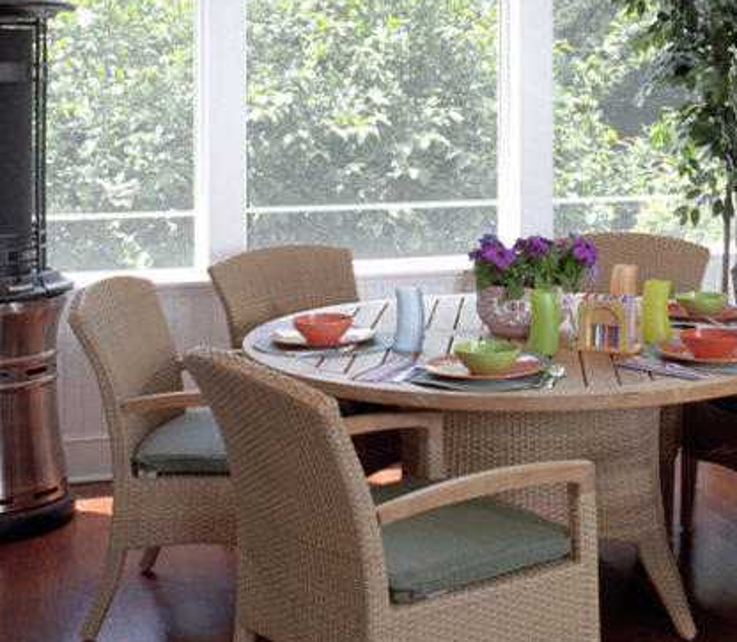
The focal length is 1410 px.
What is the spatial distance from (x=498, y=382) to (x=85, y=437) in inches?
98.1

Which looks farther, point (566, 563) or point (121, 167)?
point (121, 167)

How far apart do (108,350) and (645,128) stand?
10.2ft

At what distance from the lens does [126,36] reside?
5.37m

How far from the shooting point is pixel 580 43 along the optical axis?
580 cm

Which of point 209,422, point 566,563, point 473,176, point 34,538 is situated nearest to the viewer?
point 566,563

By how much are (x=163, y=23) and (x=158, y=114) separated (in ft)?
1.13

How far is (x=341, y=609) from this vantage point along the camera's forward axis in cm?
279

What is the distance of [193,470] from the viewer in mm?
3615

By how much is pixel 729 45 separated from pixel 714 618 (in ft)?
7.46

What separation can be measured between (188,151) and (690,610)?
2688mm

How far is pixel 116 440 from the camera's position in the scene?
11.8ft

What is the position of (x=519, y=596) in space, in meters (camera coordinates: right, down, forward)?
(0.31, 0.55, 2.89)

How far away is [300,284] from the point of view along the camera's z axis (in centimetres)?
482

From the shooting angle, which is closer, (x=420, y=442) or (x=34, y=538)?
(x=420, y=442)

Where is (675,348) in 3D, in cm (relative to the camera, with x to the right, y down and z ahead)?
(77, 7, 350)

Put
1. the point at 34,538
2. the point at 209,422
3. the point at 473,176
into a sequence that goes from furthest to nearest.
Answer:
the point at 473,176 → the point at 34,538 → the point at 209,422

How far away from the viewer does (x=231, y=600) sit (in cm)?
406

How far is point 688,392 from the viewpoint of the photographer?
324cm

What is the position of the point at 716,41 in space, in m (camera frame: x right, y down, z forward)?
(1.30, -1.04, 5.12)

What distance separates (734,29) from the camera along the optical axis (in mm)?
5057

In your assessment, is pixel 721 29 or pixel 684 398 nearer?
pixel 684 398

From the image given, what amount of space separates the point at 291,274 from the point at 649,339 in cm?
152
